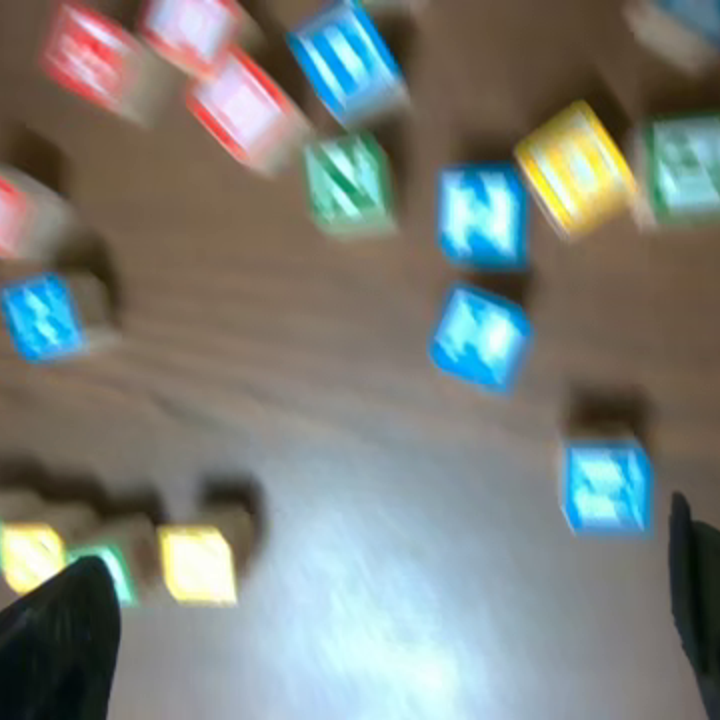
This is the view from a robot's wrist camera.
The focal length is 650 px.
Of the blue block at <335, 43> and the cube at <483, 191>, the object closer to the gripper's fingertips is the cube.
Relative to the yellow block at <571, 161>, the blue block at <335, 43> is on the left in the image.
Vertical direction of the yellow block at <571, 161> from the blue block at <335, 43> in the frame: down
